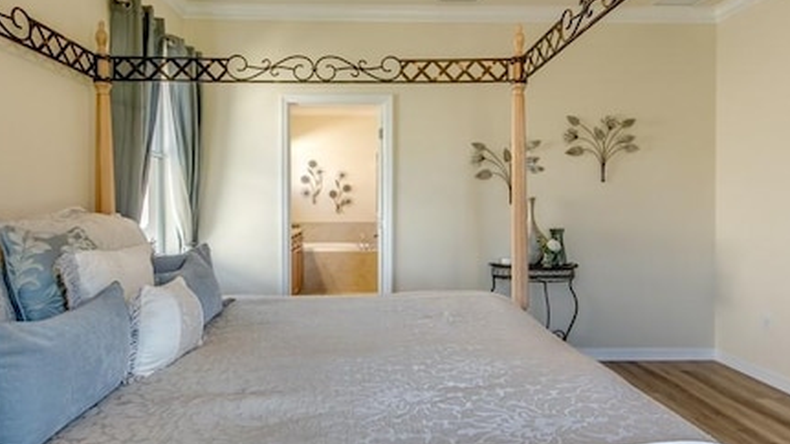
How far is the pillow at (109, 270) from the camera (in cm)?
140.0
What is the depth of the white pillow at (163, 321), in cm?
141.6
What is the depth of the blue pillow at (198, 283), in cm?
199.1
